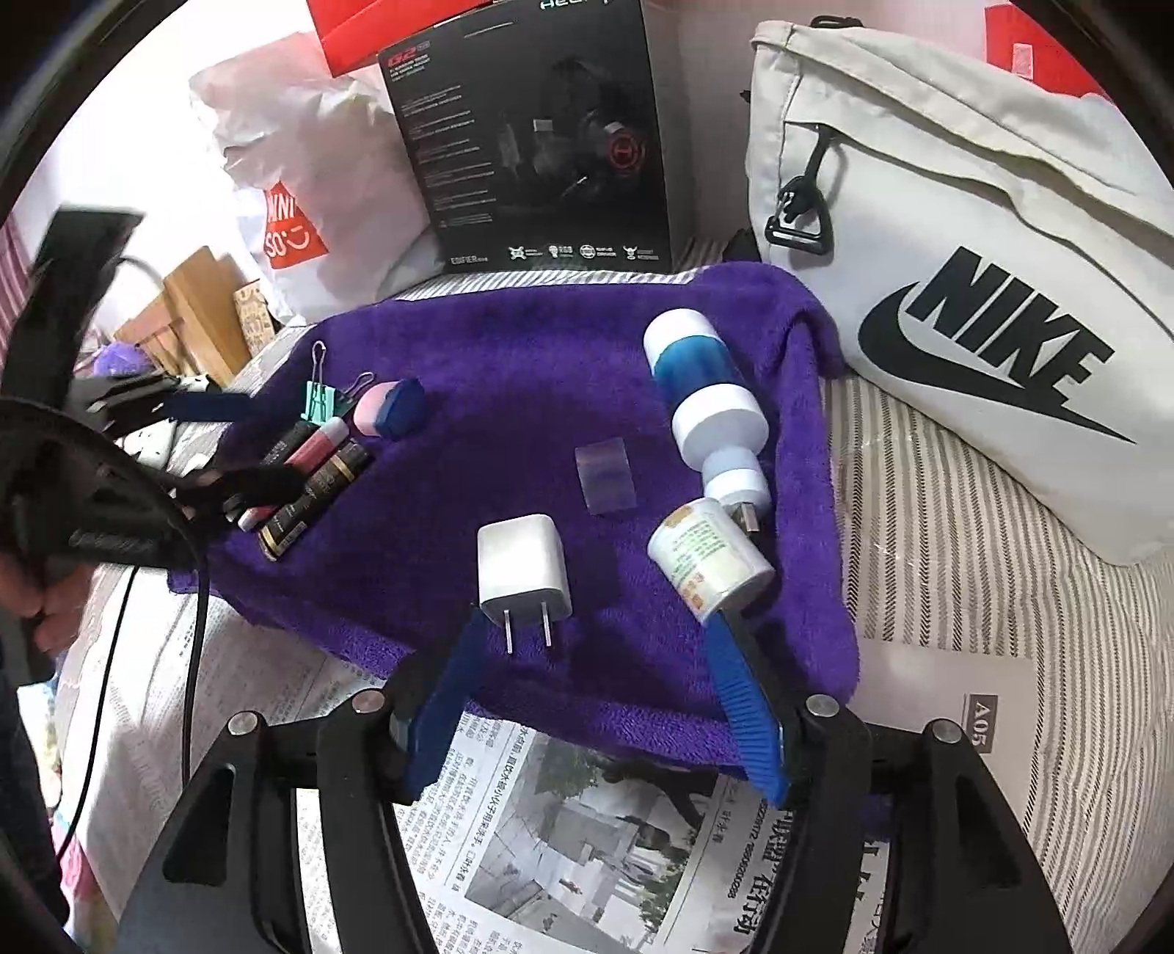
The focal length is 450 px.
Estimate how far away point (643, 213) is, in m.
0.27
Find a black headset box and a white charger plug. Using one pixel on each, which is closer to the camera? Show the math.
Black headset box: at (544, 120), depth: about 22.5 cm
White charger plug: at (523, 588), depth: about 13.3 cm
Compare the depths: 13.3 < 22.5
Closer: white charger plug
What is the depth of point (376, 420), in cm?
21.5
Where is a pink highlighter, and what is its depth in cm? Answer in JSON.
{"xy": [323, 442], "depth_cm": 22.4}
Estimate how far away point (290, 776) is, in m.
0.06
